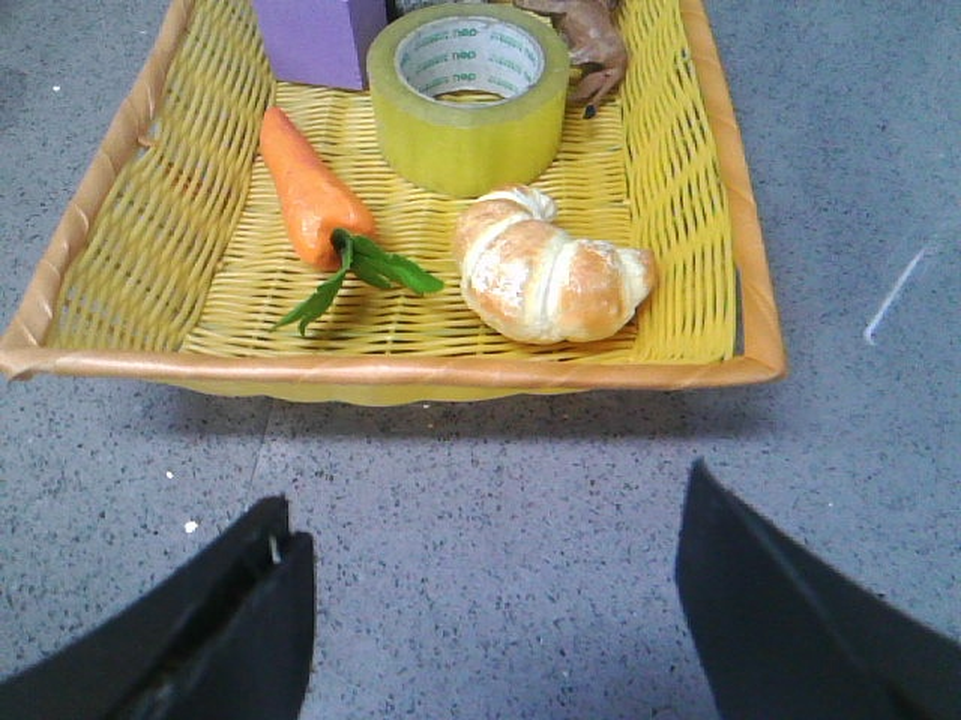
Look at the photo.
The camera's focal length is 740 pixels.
How far must I push the gripper forward so the fingertips line up with the carrot seen at x=308, y=186?
(a) 26 centimeters (b) 79 centimeters (c) 46 centimeters
a
What is the fingertip distance to the croissant seen at x=548, y=276?
(a) 21 centimeters (b) 38 centimeters (c) 11 centimeters (d) 6 centimeters
a
Please say distance from gripper finger tip until the yellow basket seen at x=392, y=368.
(a) 9 centimeters (b) 15 centimeters
b
Is the purple box seen at x=319, y=33 to the gripper's left or to its right?
(a) left (b) right
a
Work out how far left or right the carrot seen at x=308, y=186 is from the claw.
(a) right: 9 centimeters (b) left: 9 centimeters
b
How far away along the pointing direction is the purple box seen at x=319, y=33 from the gripper fingertips?
(a) 19 centimeters (b) 73 centimeters (c) 37 centimeters (d) 10 centimeters
c
